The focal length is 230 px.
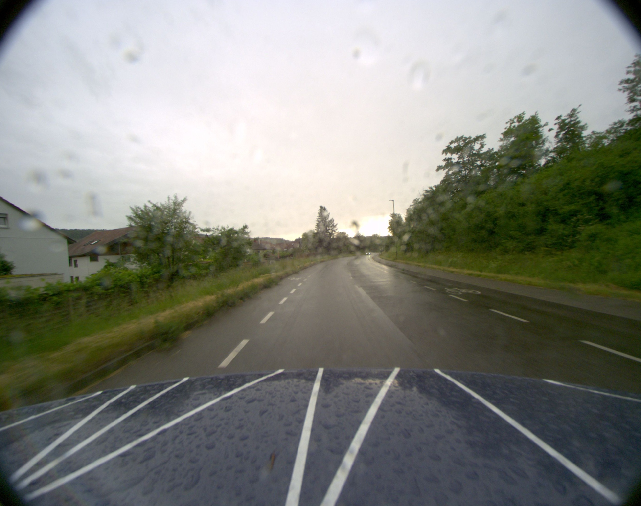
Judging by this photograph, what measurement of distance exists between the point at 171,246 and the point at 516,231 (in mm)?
20398

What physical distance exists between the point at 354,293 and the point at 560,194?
11.4 metres

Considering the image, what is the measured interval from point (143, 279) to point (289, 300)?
925 cm

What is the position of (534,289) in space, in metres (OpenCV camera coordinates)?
(7.36, 1.18, 7.79)

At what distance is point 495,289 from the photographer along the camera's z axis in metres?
8.12

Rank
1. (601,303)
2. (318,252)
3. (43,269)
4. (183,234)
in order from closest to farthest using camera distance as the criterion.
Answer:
(601,303) < (183,234) < (43,269) < (318,252)

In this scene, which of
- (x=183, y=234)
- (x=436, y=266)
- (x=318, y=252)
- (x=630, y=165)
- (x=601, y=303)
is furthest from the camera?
(x=318, y=252)

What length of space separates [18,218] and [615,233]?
35.8 m

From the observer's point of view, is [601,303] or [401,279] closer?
[601,303]

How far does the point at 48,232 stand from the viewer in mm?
19138

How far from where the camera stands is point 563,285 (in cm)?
786

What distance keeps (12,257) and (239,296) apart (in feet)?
75.3

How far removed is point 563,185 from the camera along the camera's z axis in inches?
427

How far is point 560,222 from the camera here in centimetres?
990

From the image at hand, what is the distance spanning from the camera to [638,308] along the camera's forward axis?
16.9 ft

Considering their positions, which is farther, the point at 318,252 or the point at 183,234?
the point at 318,252

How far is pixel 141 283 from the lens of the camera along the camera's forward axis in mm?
11899

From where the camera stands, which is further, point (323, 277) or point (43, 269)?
point (43, 269)

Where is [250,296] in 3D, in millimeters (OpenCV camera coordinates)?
(-2629, 1515, 8256)

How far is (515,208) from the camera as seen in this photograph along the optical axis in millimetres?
12850

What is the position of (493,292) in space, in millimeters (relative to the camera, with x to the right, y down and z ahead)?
(5840, 1270, 7651)

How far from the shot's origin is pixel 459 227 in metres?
15.9

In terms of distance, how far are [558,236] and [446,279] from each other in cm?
457
